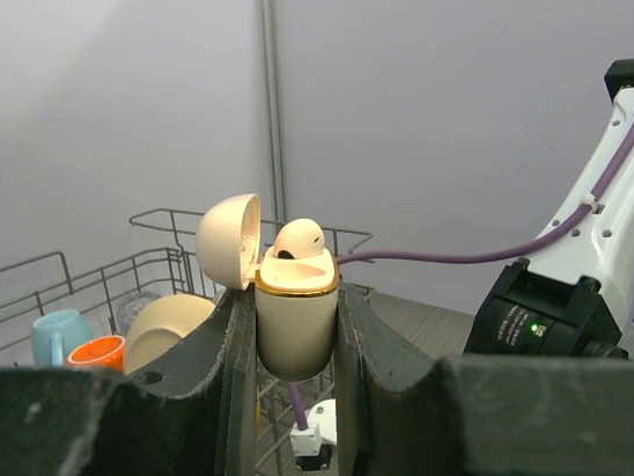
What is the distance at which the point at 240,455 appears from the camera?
0.088 metres

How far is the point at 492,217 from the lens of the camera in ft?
2.723

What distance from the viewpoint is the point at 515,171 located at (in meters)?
0.790

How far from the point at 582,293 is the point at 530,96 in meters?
0.566

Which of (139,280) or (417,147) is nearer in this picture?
(139,280)

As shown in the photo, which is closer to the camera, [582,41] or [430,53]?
[582,41]

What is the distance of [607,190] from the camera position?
31.3cm

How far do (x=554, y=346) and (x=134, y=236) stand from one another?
715 mm

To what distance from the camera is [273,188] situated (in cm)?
110.2

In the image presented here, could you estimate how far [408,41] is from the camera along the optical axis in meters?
0.842

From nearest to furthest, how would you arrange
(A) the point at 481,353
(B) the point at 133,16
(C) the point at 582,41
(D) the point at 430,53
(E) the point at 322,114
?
(A) the point at 481,353, (C) the point at 582,41, (B) the point at 133,16, (D) the point at 430,53, (E) the point at 322,114

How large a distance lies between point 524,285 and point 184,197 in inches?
28.00

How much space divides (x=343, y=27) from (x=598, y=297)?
794mm

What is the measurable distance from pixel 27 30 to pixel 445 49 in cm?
66.6

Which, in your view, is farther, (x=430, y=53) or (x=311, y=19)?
(x=311, y=19)

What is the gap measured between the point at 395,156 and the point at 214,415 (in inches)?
34.86

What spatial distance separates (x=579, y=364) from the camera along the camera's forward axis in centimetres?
3.5

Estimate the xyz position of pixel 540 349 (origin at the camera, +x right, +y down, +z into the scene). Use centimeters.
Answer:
(13.8, 6.8, 28.0)

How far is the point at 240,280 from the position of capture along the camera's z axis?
0.398ft

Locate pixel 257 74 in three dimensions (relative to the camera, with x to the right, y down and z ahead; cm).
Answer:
(-13.3, -36.4, 100.6)

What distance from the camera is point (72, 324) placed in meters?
0.597

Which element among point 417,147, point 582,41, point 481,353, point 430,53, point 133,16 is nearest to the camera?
point 481,353

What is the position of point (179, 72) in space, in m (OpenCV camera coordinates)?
(-0.257, -0.310, 0.841)
